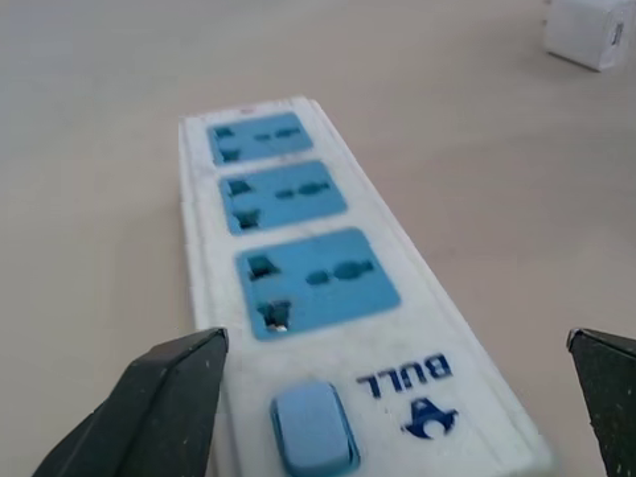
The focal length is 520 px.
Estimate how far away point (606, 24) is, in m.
0.252
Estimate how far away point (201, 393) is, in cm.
9.3
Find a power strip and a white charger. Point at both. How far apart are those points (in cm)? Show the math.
Power strip: at (378, 449), depth ≈ 9.2 cm
White charger: at (590, 29), depth ≈ 25.8 cm
Difference in the image plane ≈ 20.2 cm
Depth difference = 25.8 - 9.2 = 16.6 cm
Total distance = √(difference in the image plane² + depth difference²) = √(20.2² + 16.6²) = 26.1 cm
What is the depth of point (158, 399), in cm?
7.3
